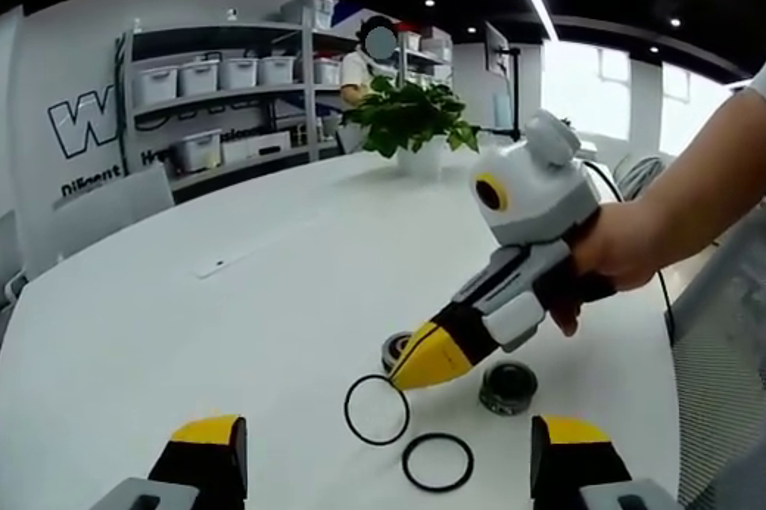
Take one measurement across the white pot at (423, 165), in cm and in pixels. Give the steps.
Real span ≈ 12.9 cm
Edges: (396, 157), (441, 157)
Span in pixels = 441 - 396 = 45 px
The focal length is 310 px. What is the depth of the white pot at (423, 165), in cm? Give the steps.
Depth = focal length * real span / span in pixels = 310 * 12.9 / 45 = 88.9 cm
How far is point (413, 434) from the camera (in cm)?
19.3
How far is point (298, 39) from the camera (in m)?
2.076
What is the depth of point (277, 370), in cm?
24.1
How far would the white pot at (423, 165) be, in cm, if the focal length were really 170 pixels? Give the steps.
Depth = focal length * real span / span in pixels = 170 * 12.9 / 45 = 48.7 cm
